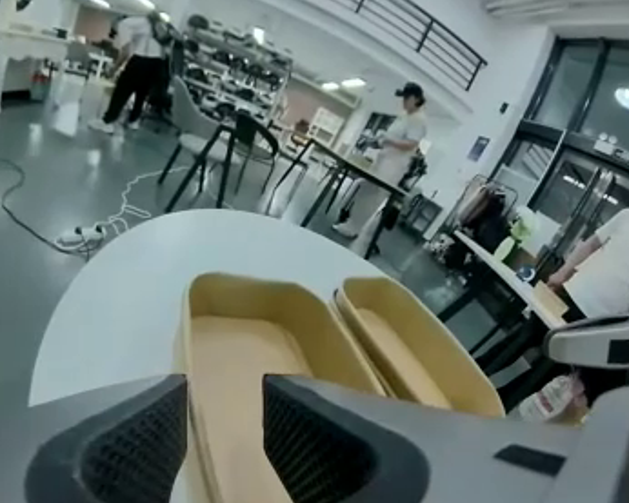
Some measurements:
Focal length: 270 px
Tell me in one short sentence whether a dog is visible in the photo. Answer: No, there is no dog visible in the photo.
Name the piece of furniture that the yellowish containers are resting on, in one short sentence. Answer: The yellowish containers are resting on a white table with a rounded edge.
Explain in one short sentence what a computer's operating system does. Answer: An operating system manages a computer's hardware and lets other programs run on it.
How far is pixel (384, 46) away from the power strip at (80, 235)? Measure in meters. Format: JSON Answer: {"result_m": 5.09}
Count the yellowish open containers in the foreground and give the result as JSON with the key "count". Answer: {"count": 2}
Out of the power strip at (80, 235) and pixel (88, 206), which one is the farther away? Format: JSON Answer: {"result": "pixel (88, 206)"}
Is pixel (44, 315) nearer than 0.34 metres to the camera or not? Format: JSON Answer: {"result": false}
